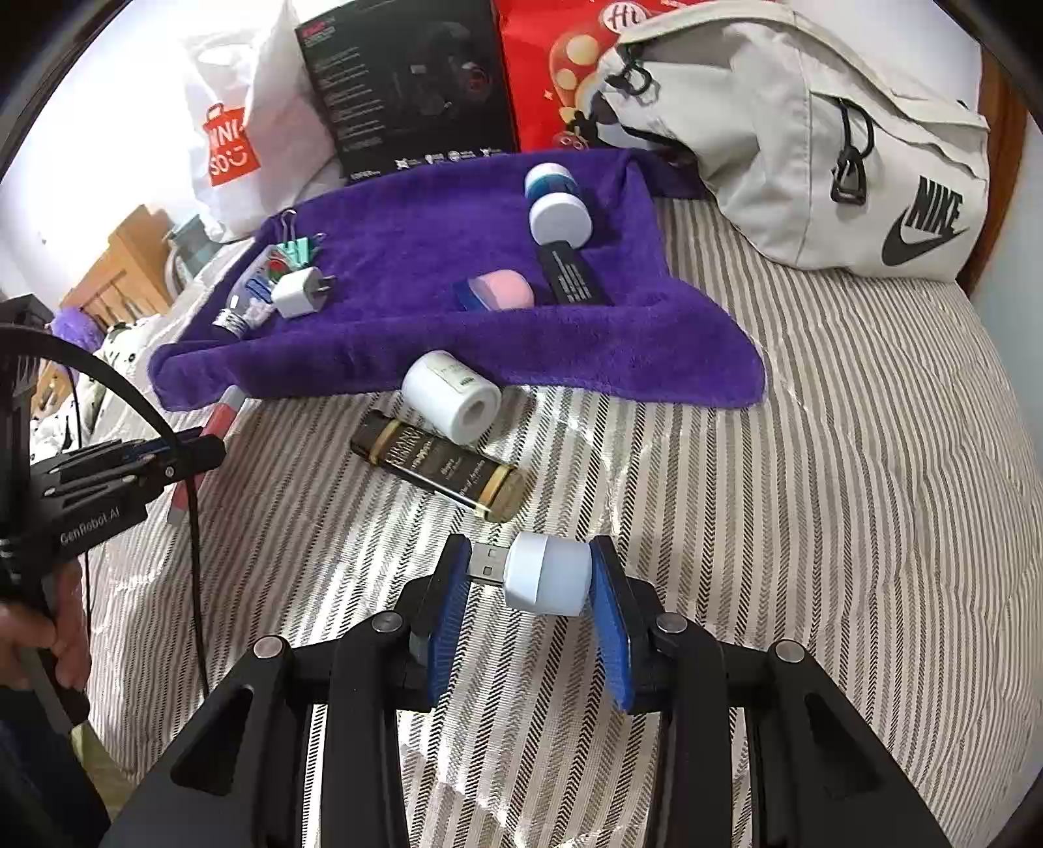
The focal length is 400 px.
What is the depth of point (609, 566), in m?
0.096
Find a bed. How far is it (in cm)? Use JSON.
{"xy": [815, 418], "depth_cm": 15.2}
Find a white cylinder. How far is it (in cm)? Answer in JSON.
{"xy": [450, 395], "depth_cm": 14.9}
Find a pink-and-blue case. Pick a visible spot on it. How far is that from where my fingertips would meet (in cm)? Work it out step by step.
Where the fingertips would meet: at (533, 554), depth ≈ 12.9 cm
Pink-and-blue case: at (496, 291), depth ≈ 18.4 cm
Forward = object depth − fingertip depth = 18.4 − 12.9 = 5.5 cm
Right of the fingertips ≈ -1.7 cm
Down from the fingertips ≈ -11.0 cm
Distance = √(forward² + right² + down²) = √(5.5² + (-1.7)² + (-11.0)²) = 12.4 cm
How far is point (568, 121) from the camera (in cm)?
26.0
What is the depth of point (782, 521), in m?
0.132
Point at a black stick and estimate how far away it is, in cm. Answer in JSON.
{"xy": [574, 274], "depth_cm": 19.4}
